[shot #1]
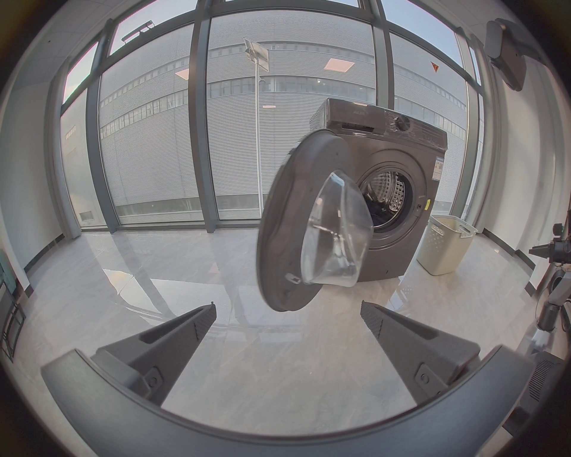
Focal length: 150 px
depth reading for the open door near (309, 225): 25.3 cm
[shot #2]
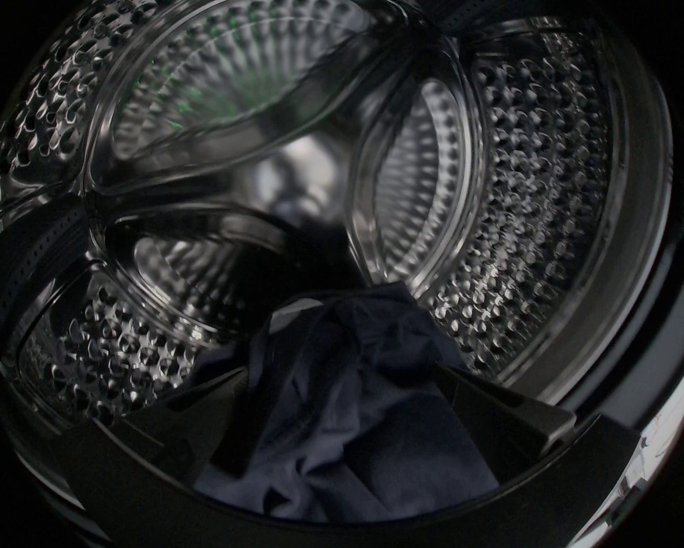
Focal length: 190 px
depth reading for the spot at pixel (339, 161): 14.3 cm
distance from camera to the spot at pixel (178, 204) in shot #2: 12.4 cm
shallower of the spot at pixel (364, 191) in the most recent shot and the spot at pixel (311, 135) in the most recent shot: The spot at pixel (311, 135) in the most recent shot
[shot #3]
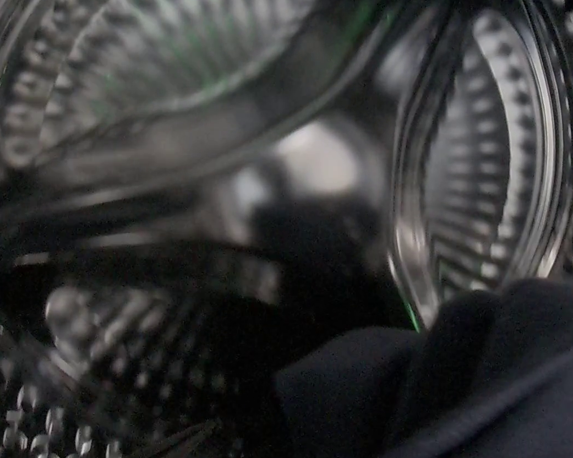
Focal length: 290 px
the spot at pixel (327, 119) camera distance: 14.8 cm
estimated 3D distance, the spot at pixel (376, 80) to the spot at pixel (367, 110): 1.8 cm
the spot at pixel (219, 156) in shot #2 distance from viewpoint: 11.4 cm
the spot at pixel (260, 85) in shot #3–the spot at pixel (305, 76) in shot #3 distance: 2.3 cm
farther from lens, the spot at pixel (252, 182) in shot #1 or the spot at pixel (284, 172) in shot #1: The spot at pixel (252, 182) in shot #1
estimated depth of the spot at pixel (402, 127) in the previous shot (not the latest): 14.5 cm
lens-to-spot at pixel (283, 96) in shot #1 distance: 94.8 cm
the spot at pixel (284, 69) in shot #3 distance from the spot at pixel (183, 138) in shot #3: 6.2 cm
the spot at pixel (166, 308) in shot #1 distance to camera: 60.6 cm
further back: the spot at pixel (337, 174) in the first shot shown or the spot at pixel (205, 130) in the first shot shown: The spot at pixel (205, 130) in the first shot shown
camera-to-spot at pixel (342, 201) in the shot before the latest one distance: 16.3 cm
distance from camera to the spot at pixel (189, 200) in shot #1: 129.0 cm
